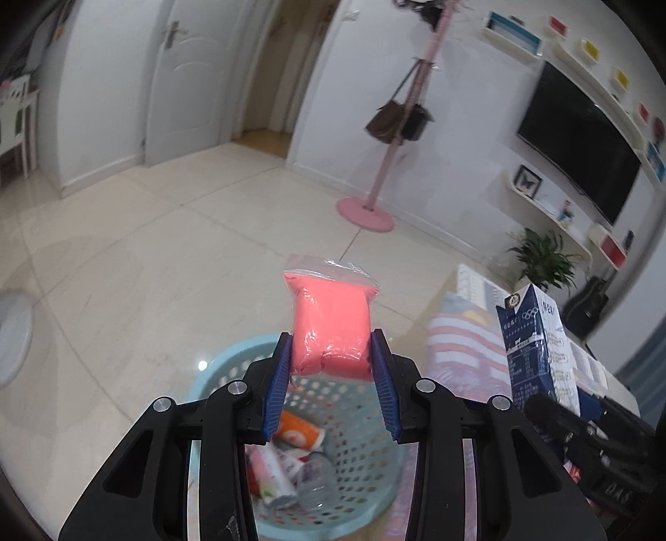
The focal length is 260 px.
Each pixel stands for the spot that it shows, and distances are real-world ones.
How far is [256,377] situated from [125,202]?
1.393m

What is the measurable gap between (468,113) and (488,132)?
0.167 metres

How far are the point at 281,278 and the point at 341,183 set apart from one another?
3.489ft

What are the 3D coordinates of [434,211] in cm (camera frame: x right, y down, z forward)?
(68.5, -42.8, 160.0)

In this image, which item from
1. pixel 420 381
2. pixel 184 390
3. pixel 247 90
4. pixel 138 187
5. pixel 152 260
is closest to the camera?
pixel 420 381

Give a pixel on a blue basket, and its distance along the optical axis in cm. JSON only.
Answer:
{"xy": [366, 416], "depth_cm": 34.3}

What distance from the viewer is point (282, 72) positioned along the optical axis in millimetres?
2362

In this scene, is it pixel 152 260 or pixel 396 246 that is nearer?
pixel 152 260

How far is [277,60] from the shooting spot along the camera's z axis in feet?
6.972

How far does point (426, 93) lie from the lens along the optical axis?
3.947 feet

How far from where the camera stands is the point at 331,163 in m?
1.674

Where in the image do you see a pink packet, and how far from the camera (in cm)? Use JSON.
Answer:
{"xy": [331, 329], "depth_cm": 11.7}

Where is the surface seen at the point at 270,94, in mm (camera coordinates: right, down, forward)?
(-755, -2178, 2465)

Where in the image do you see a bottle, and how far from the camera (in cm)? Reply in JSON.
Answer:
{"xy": [316, 483], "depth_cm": 27.0}

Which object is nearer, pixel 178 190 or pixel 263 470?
pixel 263 470

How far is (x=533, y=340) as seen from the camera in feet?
0.412

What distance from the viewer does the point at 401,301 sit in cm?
103.5

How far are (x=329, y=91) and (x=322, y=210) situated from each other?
0.854m

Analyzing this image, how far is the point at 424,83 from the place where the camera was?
101.4cm

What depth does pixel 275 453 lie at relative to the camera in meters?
0.324
